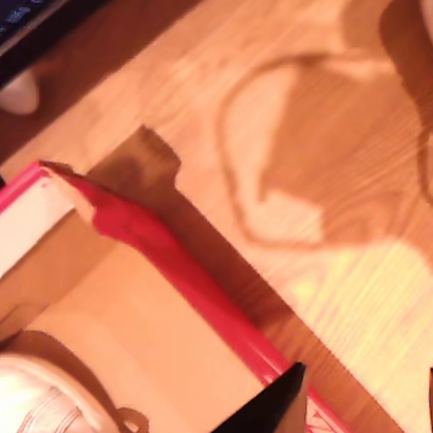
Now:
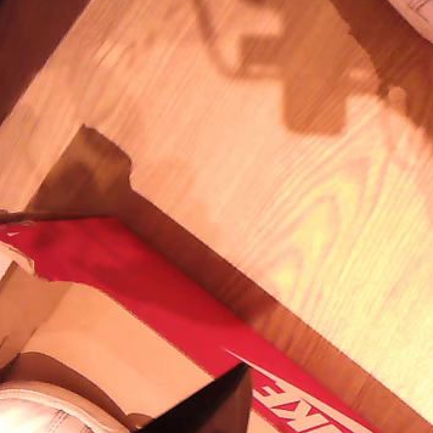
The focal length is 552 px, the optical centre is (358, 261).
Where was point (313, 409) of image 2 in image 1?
[318, 414]
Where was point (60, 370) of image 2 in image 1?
[59, 351]
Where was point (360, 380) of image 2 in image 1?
[362, 401]
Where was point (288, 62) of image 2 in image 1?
[345, 100]
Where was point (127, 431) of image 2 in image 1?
[115, 423]
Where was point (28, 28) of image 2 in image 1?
[113, 36]
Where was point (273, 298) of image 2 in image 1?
[289, 308]
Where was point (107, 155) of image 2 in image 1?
[159, 154]
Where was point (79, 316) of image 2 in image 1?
[94, 300]
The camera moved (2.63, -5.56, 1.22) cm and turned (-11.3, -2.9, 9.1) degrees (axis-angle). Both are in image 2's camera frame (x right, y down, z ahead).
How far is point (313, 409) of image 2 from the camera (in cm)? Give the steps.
Match in image 1: (318, 414)
Lens distortion: small
Without the rotation = (318, 414) rotated by (11.3, 2.9, -9.1) degrees = (362, 304)
Disparity in y = 304 - 409 = -105 px
Pixels from centre = 304 - 261 = 43 px
Depth = (focal length * move down - pixels from centre * move ahead) / disparity = (552 * (-5.56) - 43 * 1.22) / (-105) = (-3069.12 - 52.46) / (-105) = -3121.58 / (-105) = 29.7 cm
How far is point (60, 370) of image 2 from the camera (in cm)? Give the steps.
Match in image 1: (59, 351)
Lens distortion: small
Without the rotation = (59, 351) rotated by (11.3, 2.9, -9.1) degrees = (108, 283)
Disparity in y = 283 - 370 = -87 px
Pixels from centre = 283 - 261 = 22 px
Depth = (focal length * move down - pixels from centre * move ahead) / disparity = (552 * (-5.56) - 22 * 1.22) / (-87) = (-3069.12 - 26.84) / (-87) = -3095.96 / (-87) = 35.6 cm
